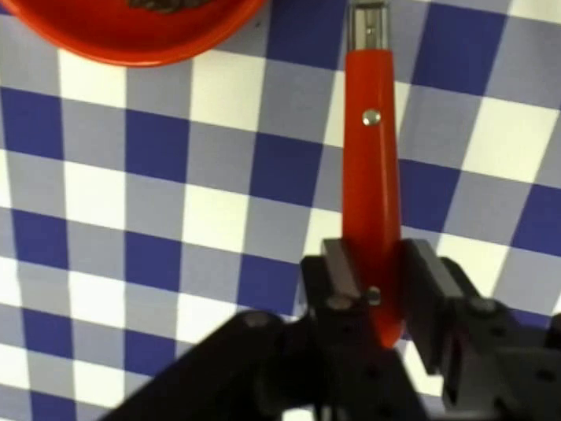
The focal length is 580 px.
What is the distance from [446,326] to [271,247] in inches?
9.90

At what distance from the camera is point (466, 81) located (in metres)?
0.314

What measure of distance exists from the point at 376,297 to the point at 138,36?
0.640ft

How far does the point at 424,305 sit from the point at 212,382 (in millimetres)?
64

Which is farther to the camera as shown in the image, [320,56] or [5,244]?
[5,244]

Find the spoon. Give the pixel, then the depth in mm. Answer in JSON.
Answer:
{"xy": [370, 143], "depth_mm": 162}

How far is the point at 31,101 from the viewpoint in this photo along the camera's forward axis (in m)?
0.351

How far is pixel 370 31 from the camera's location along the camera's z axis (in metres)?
0.165

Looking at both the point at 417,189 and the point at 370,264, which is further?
the point at 417,189

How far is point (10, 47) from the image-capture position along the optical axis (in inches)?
13.26

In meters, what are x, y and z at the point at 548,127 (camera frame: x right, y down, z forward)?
(0.147, -0.046, 0.320)

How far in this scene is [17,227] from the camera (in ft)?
1.298

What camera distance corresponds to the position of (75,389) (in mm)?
463

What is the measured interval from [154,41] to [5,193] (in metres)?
0.175

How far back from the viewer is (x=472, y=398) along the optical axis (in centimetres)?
11.3

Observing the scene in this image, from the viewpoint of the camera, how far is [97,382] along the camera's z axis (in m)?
0.457

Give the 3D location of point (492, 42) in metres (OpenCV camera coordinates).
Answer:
(0.110, -0.087, 0.303)
